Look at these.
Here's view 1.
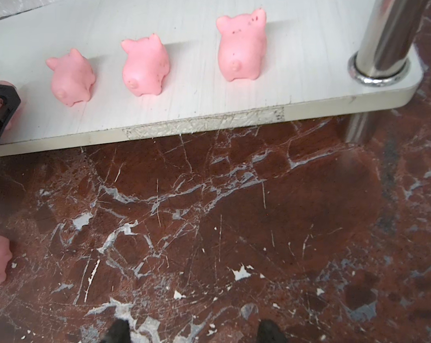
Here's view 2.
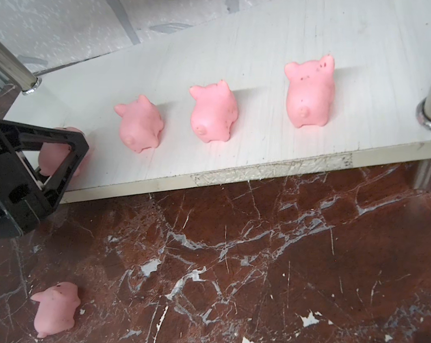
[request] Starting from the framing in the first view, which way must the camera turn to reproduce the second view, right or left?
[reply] left
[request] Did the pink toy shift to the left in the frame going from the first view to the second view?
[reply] no
